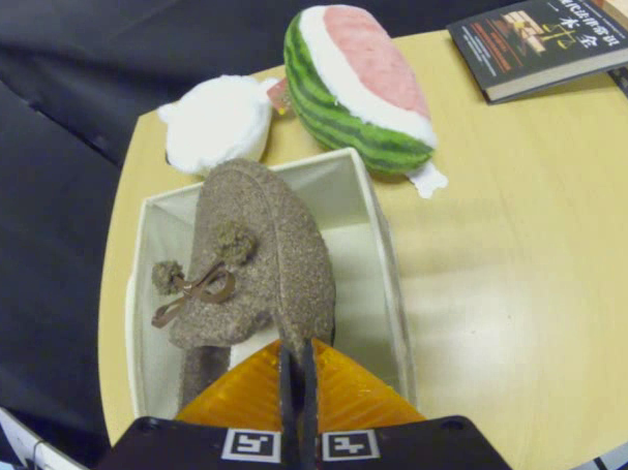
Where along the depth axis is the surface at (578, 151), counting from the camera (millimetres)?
That's 314 millimetres.

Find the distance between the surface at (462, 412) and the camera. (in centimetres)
About 27.4 centimetres.

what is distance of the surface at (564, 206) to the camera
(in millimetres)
Around 305 millimetres.

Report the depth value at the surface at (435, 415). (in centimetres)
Around 28.2 centimetres.

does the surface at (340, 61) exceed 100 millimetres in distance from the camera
yes

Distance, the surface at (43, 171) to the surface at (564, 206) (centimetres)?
Roughly 105.3 centimetres in a straight line.

